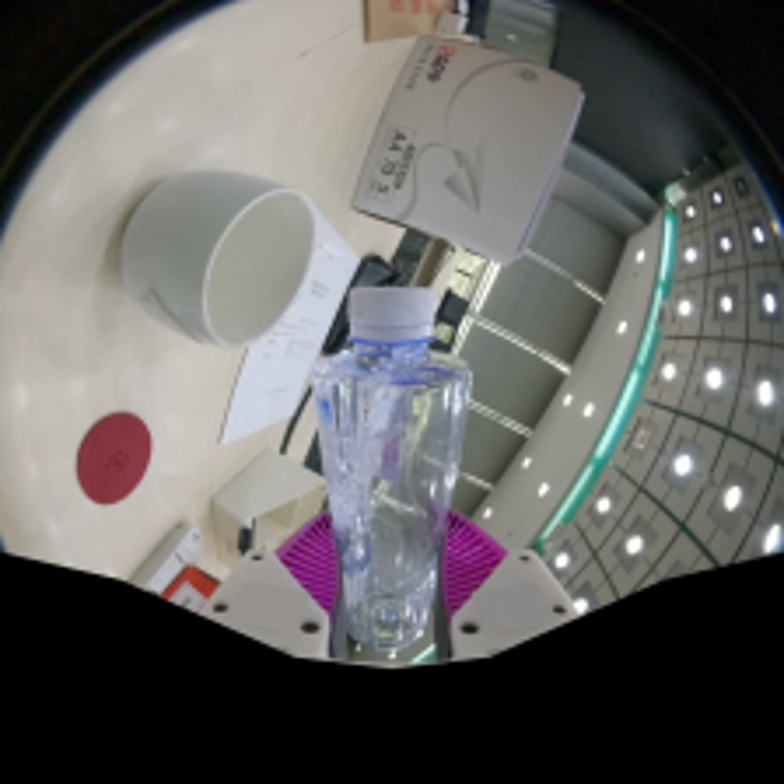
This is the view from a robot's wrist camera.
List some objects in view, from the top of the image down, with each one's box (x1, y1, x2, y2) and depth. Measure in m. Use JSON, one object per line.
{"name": "white cup", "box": [122, 172, 315, 350], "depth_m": 0.090}
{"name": "white paper sheet", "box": [220, 217, 360, 444], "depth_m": 0.397}
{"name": "white box", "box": [210, 452, 326, 567], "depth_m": 0.408}
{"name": "red and white box", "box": [161, 567, 220, 612], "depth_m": 0.301}

